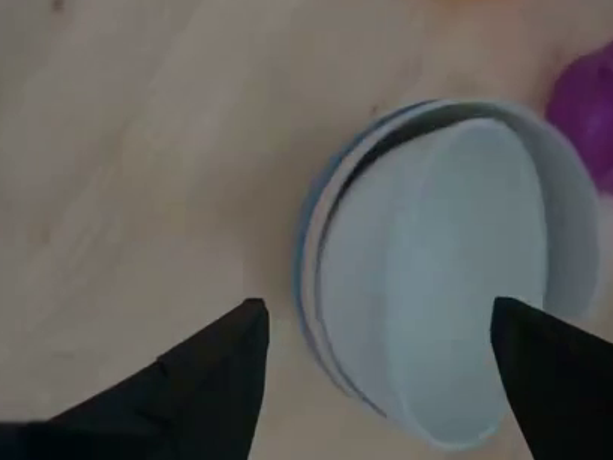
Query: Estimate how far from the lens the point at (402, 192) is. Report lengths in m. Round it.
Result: ~0.20 m
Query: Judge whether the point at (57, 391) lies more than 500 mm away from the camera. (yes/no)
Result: No
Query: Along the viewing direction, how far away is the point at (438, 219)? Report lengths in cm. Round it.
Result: ~24 cm
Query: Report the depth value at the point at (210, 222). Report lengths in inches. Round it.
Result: ~11 in
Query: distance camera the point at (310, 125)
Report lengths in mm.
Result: ~282 mm
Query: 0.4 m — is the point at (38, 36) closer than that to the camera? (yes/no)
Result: Yes
